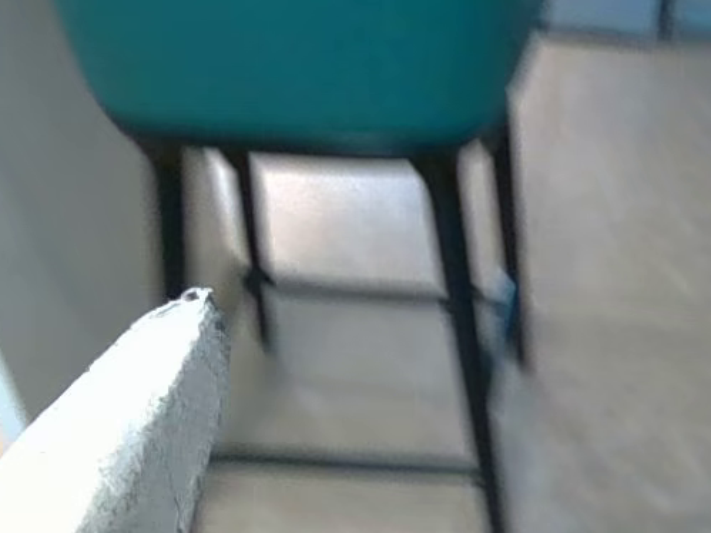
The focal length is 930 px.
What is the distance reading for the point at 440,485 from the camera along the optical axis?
118.8 cm

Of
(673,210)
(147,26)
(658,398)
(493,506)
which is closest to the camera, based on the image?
(147,26)

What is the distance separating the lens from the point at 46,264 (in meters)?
1.151

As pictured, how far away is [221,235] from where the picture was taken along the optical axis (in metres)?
1.637

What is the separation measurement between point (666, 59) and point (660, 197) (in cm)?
66.6

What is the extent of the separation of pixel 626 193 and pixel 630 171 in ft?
0.298

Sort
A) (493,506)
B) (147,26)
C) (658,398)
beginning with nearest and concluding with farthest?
(147,26), (493,506), (658,398)

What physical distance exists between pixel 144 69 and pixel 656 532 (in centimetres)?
78.2

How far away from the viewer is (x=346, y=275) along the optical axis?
160.1 cm

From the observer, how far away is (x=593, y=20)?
2369 millimetres

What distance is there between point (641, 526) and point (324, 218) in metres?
0.878

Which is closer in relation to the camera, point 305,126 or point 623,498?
point 305,126

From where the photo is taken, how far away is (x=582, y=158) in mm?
1890

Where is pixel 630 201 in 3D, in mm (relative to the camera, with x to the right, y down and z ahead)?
(529, -127, 1742)

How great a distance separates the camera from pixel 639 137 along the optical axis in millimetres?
1944

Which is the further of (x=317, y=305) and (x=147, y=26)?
(x=317, y=305)

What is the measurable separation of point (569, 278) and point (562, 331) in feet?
0.478

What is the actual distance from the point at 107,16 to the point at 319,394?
2.323ft

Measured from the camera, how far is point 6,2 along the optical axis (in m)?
1.062

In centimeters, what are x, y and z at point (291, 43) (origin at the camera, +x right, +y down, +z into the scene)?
(-4.5, -16.9, 74.6)

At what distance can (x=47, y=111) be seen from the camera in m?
1.140

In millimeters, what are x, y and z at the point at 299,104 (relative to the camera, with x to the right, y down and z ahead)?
(-41, -129, 784)

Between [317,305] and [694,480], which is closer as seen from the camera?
[694,480]
